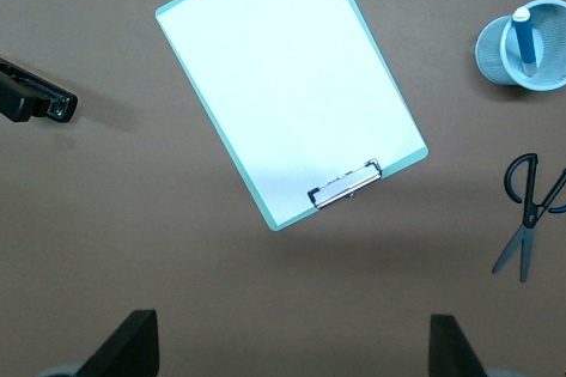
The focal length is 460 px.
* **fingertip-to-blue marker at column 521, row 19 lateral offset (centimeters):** 20 right
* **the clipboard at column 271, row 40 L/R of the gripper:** left
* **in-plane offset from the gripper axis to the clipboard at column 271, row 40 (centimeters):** 5 left; 15 up
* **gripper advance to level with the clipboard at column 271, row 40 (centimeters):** 42
